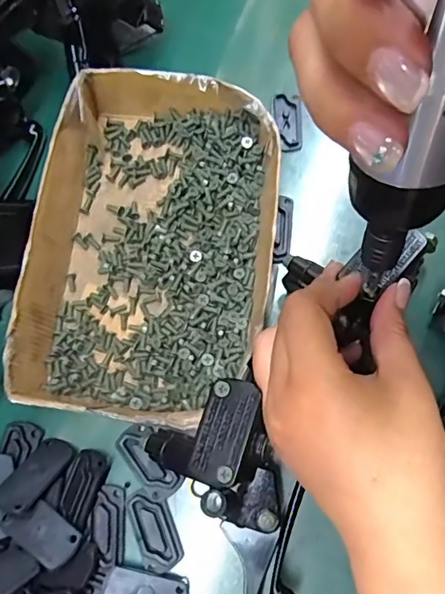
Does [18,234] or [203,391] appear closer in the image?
[203,391]

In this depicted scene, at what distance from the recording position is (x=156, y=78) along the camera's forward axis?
0.336 m

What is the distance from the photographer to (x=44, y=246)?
12.28 inches

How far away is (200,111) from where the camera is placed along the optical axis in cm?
35.1

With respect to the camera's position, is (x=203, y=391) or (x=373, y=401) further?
(x=203, y=391)

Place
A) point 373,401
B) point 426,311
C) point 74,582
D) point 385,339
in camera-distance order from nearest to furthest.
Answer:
point 373,401
point 385,339
point 74,582
point 426,311

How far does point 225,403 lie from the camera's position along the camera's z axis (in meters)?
0.238

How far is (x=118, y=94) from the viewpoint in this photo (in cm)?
34.8

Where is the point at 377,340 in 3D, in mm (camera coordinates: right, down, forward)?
(75, 21, 227)

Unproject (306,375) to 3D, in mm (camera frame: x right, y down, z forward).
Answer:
(36, 34, 202)

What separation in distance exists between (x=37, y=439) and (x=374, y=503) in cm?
21.3

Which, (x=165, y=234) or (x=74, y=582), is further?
(x=165, y=234)

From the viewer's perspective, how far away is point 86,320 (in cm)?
32.0

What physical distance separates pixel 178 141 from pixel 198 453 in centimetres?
22.5

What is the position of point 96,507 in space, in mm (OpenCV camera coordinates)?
(-77, 130, 290)

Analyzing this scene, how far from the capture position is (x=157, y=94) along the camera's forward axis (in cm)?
34.7

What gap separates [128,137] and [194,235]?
89 millimetres

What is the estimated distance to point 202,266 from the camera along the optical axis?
1.052 ft

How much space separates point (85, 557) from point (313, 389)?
0.592ft

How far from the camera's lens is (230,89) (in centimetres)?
33.2

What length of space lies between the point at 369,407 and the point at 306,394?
2.7cm

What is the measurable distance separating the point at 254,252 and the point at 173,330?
75mm

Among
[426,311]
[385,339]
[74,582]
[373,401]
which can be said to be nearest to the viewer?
[373,401]
